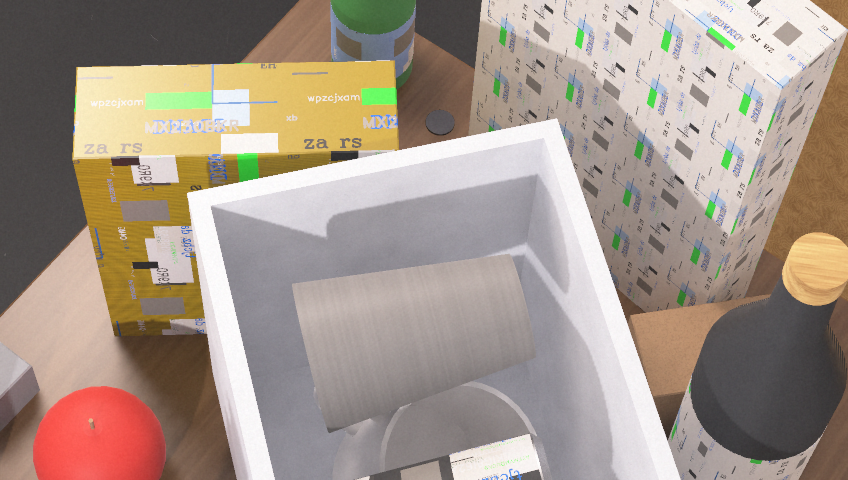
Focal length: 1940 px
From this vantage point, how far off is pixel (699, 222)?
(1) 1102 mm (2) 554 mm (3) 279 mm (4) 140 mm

(1) 1102 mm

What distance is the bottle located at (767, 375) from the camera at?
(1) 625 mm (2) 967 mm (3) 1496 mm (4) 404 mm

(2) 967 mm

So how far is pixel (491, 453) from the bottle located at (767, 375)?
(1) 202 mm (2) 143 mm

(2) 143 mm

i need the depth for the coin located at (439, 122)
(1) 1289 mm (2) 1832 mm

(1) 1289 mm

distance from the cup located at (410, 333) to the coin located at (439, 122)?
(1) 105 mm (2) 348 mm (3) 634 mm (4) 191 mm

(2) 348 mm

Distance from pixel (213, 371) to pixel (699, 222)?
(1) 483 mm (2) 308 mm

(2) 308 mm

